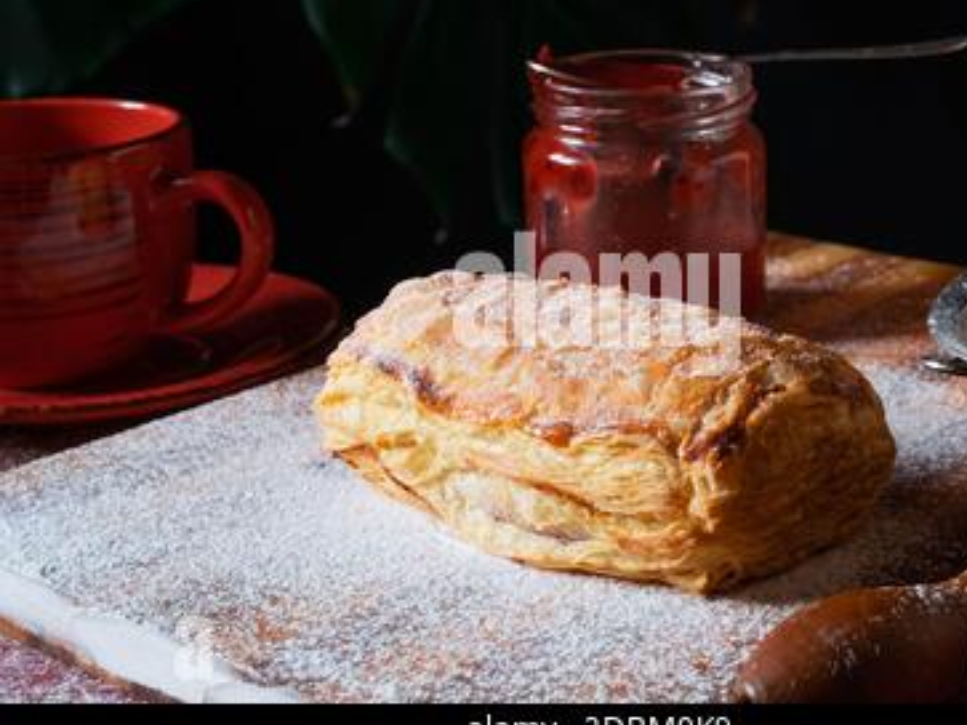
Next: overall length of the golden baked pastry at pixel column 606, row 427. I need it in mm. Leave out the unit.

146

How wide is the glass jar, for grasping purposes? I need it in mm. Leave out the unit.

85

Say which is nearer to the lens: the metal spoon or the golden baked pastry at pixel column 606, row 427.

golden baked pastry

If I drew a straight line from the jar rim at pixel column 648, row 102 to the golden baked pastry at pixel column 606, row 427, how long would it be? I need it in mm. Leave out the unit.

179

